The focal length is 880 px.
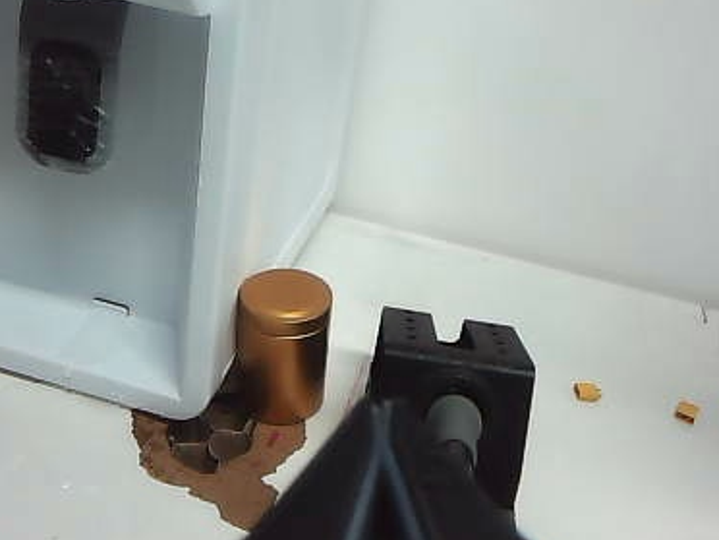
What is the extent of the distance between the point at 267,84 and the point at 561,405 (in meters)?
0.247

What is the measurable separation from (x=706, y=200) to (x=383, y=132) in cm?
22.1

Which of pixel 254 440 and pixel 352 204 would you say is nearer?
pixel 254 440

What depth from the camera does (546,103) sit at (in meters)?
0.574

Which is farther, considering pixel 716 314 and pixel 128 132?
pixel 716 314

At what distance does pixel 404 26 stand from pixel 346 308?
7.47 inches

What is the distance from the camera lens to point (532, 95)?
0.574 metres

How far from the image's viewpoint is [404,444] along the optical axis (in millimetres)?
92

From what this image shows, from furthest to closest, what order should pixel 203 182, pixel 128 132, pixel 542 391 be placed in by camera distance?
1. pixel 542 391
2. pixel 128 132
3. pixel 203 182

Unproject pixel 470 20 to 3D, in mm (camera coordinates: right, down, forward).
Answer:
(72, -162, 558)

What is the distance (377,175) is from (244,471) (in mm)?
272

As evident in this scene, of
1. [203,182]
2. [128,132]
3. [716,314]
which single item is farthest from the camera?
[716,314]

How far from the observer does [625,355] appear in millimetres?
550

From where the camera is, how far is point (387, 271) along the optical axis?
0.590m

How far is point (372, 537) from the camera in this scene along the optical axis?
82 millimetres

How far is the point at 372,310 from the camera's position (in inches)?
21.60

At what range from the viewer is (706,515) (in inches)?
17.49

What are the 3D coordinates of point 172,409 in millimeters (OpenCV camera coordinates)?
(-90, 66, 431)

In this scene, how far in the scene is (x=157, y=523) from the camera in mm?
388

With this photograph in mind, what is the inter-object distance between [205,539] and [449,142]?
0.323m

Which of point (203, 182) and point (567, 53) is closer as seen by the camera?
point (203, 182)

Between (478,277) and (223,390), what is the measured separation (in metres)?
0.214

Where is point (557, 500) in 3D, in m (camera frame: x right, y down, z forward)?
(0.096, 0.110, 0.437)
